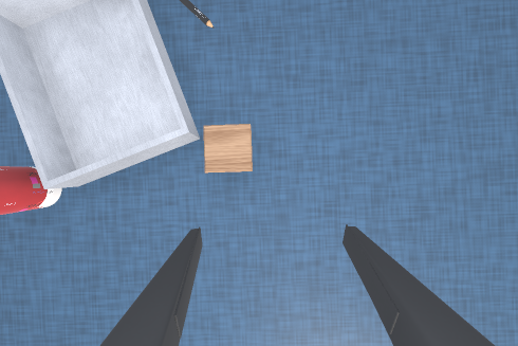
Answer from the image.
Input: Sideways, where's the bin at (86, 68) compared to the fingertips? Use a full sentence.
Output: The left/right gap between the gripper fingers and the bin measures 245 millimeters left.
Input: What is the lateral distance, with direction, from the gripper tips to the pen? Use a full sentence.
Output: Lining my fingers up with the pen takes a sideways move of 96 millimeters left.
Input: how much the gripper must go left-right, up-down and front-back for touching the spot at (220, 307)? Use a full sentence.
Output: The hand-frame displacement from the fingertips to the spot at (220, 307) is 50 millimeters left, 260 millimeters down and 155 millimeters forward.
